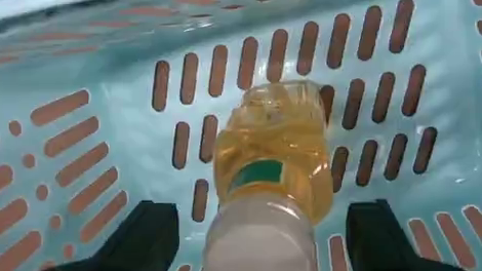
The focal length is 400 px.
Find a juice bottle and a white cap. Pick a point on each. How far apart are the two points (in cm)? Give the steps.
Juice bottle: pixel (272, 169), depth ≈ 16.7 cm
White cap: pixel (258, 255), depth ≈ 13.3 cm
Gap across the image ≈ 2.2 cm
Depth gap = 16.7 − 13.3 = 3.4 cm
Straight-line distance = √(gap across the image² + depth gap²) = √(2.2² + 3.4²) = 4.0 cm
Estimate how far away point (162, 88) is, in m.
0.286
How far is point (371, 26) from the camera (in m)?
0.271
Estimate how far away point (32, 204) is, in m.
0.209
